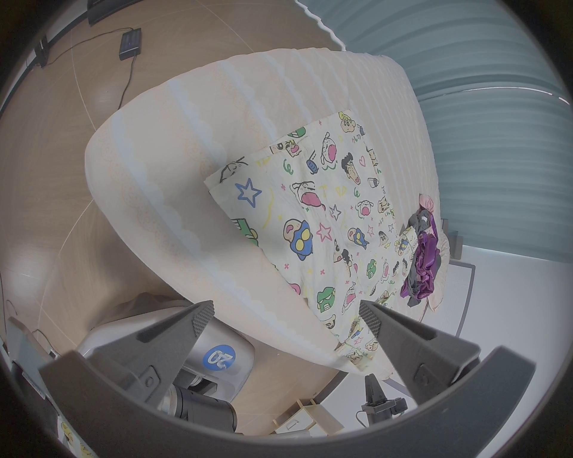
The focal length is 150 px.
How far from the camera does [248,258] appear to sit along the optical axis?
0.172 m

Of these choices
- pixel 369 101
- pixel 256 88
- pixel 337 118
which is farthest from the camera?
pixel 369 101

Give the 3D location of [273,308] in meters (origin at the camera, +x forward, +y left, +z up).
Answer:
(0.197, 0.017, -0.109)

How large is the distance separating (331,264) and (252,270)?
118mm

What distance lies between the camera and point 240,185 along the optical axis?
0.456 feet

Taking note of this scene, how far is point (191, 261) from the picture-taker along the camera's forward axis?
141 mm

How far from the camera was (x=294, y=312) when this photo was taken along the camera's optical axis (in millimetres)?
216

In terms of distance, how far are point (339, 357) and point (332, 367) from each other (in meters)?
0.052

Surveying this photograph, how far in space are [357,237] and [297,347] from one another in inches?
9.23

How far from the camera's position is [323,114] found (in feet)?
0.718

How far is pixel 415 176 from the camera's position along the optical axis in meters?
0.496

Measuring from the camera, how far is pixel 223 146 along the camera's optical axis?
0.147m

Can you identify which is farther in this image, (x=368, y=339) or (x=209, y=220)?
(x=368, y=339)

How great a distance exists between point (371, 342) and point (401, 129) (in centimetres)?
69.4

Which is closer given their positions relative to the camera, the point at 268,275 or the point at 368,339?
the point at 268,275

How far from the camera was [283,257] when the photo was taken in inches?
7.20

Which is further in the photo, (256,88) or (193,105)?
(256,88)

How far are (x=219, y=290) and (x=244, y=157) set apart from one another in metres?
0.145

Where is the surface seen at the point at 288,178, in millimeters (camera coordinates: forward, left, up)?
(179, -3, 60)

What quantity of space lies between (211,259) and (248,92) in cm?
20.7

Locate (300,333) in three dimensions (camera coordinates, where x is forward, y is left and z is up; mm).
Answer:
(231, -25, -177)

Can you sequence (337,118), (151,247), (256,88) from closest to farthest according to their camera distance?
(151,247)
(256,88)
(337,118)

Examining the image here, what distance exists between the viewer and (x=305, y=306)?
0.226 metres
